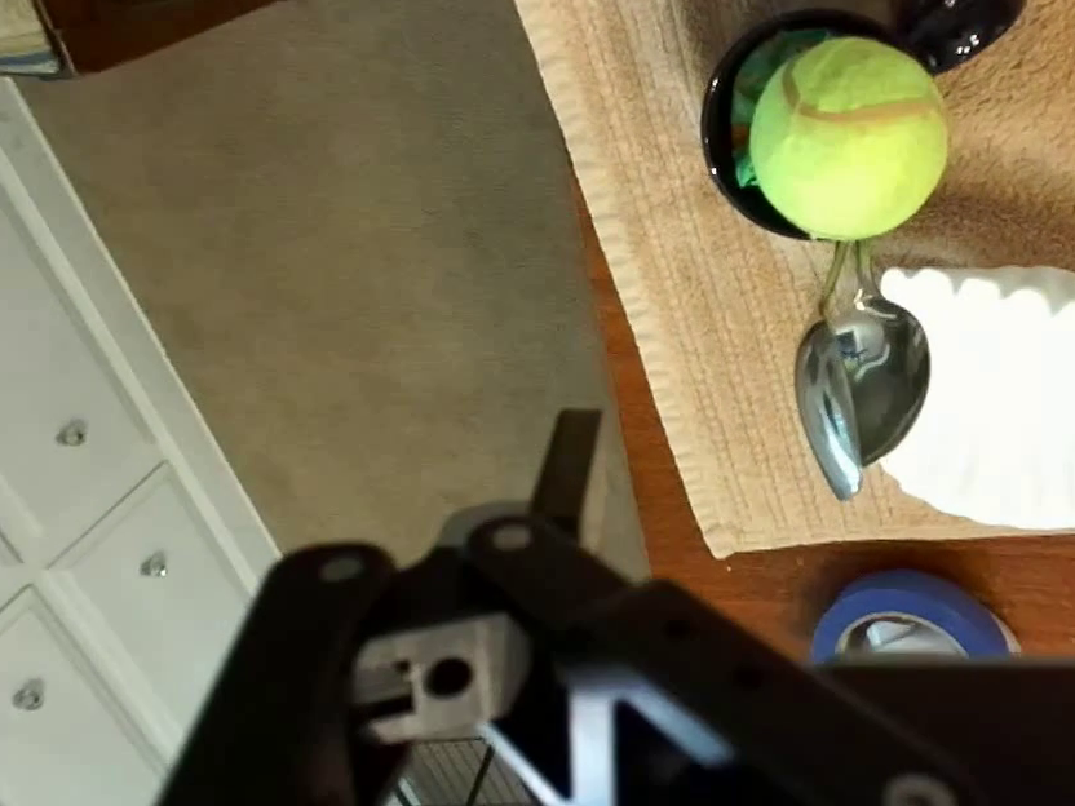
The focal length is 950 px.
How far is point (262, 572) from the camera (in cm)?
182.7
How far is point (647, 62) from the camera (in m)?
0.42
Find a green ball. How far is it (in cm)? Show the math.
Pixel: (850, 132)
Opposite edges: (826, 42), (872, 235)
Size in the image = sqrt((872 - 826)^2 + (235 - 42)^2) = 198 px
Physical size ≈ 6.1 cm
Distance from the camera = focal length * physical size / size in the image = 950 * 6.1 / 198 = 29.3 cm
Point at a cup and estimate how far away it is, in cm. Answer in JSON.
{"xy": [832, 0], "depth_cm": 32.1}
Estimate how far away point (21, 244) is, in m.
1.41
